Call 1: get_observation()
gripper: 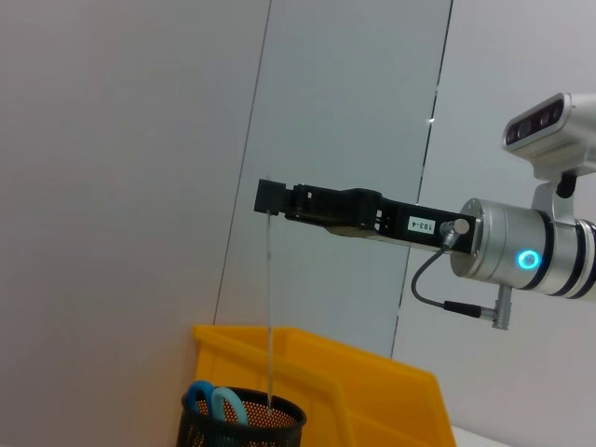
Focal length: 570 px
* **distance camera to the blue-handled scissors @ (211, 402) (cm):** 35
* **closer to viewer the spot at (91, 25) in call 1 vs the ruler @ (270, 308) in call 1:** spot at (91, 25) in call 1
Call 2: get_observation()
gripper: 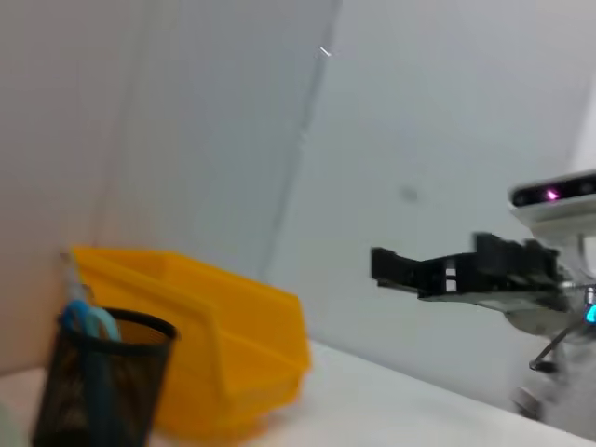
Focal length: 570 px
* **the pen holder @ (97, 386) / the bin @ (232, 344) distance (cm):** 24
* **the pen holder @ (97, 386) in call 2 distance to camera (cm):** 37
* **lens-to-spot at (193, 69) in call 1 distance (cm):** 51
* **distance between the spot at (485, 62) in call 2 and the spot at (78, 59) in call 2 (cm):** 58
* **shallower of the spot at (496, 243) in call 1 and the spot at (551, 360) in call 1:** spot at (496, 243) in call 1
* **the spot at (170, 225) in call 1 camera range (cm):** 51
